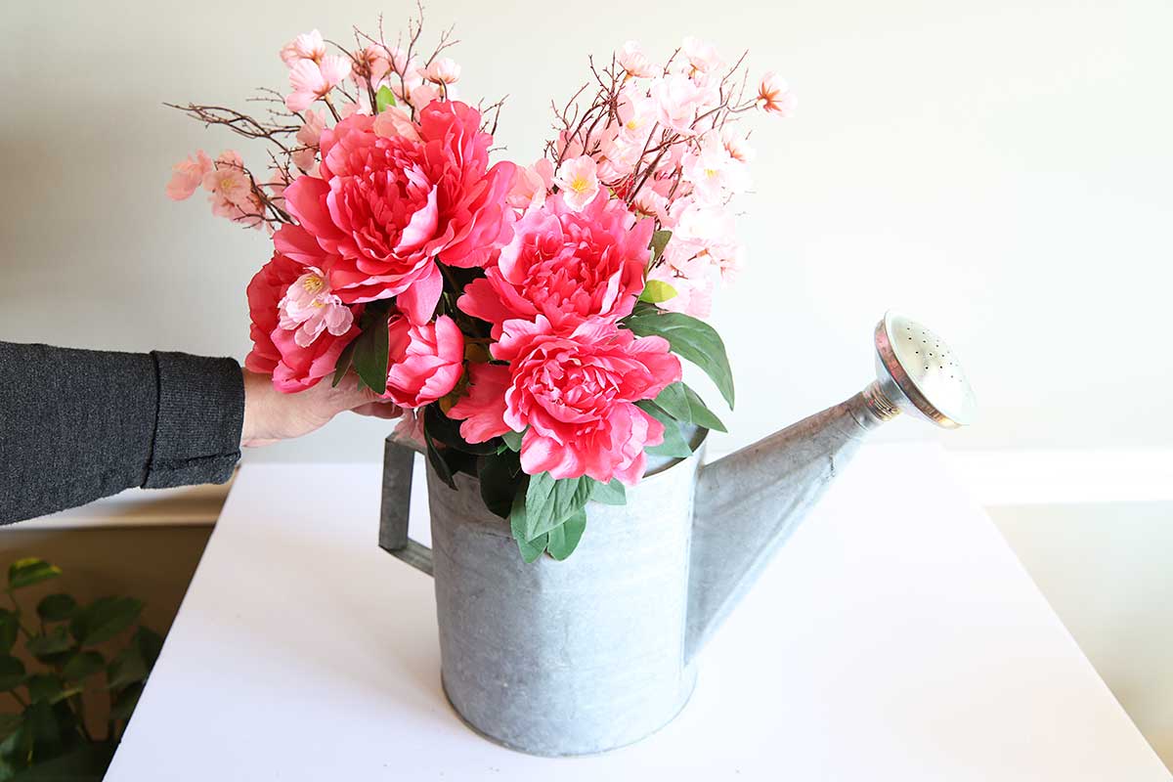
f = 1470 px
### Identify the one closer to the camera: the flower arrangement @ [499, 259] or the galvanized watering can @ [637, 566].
flower arrangement

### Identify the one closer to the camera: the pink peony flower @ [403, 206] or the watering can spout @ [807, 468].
pink peony flower

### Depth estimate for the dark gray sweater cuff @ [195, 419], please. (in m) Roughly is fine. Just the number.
1.12

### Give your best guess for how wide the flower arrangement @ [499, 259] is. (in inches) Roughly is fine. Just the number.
14

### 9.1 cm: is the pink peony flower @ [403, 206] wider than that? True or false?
true

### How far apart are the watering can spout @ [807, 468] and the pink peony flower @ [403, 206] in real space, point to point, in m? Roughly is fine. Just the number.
0.39

